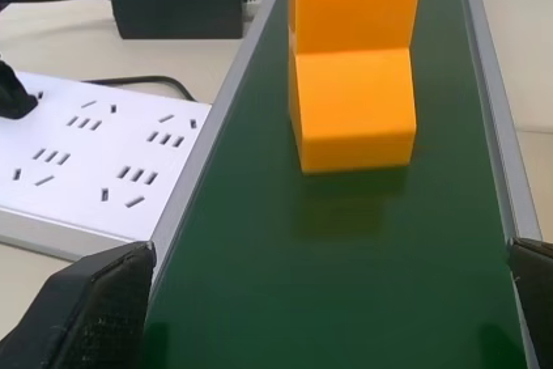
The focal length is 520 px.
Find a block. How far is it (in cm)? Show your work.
Pixel: (352, 56)
Edge pixels: (288, 57), (411, 57)
Size in the image = 411 − 288 = 123 px
Actual size ≈ 3.2 cm
Depth = focal length × actual size ÷ size in the image = 520 × 3.2 ÷ 123 = 13.5 cm
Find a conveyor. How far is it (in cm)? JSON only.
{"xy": [356, 325], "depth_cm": 10.6}
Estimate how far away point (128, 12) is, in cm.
34.6
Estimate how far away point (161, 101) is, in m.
0.253
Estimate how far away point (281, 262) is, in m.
0.118
